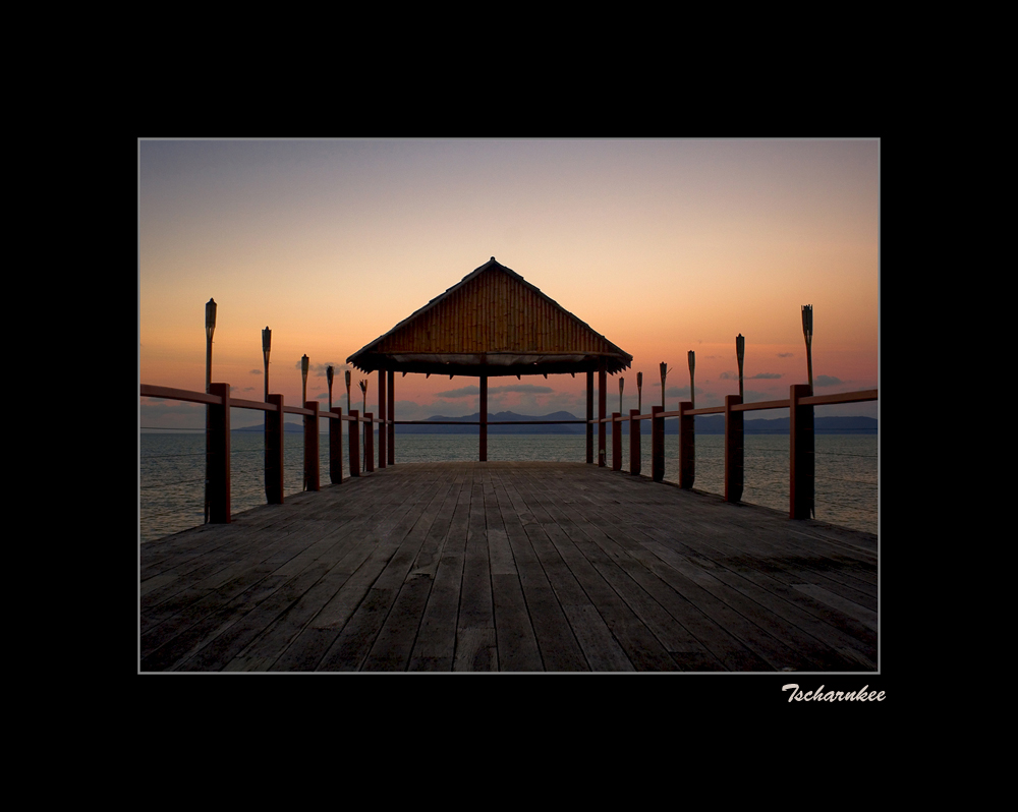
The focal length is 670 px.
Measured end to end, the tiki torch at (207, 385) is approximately 165 centimetres.
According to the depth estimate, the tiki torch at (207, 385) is 466 centimetres from the camera.
